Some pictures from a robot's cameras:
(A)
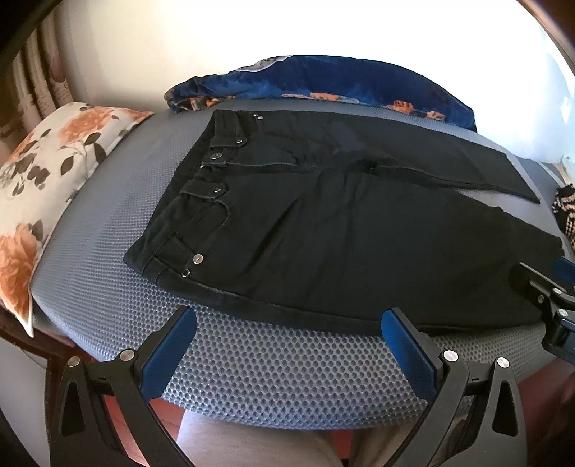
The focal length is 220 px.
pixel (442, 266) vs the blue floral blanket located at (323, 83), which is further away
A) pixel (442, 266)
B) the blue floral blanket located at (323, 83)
B
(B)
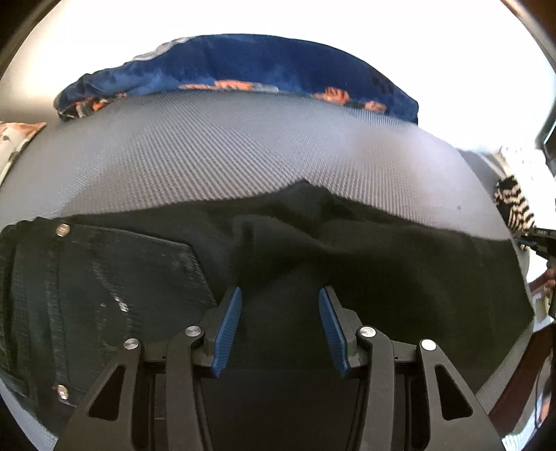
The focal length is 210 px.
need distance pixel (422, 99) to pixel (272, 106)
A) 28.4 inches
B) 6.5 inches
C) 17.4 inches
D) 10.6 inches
C
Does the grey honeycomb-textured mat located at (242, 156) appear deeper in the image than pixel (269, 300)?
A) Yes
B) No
A
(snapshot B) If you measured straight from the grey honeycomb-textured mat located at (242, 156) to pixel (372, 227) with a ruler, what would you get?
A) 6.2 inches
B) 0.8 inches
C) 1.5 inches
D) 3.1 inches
A
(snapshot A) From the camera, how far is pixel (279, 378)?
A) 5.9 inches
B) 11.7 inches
A
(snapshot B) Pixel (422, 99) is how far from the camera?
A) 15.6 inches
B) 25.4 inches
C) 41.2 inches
A
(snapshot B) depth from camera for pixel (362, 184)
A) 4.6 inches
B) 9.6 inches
B
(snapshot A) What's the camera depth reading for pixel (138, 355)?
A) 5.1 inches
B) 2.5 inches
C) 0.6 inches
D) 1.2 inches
B
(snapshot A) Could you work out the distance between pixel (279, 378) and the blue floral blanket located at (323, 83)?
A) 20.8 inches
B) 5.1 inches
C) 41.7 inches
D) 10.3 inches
A
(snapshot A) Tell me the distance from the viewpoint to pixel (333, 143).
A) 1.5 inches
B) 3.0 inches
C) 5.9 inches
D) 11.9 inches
D
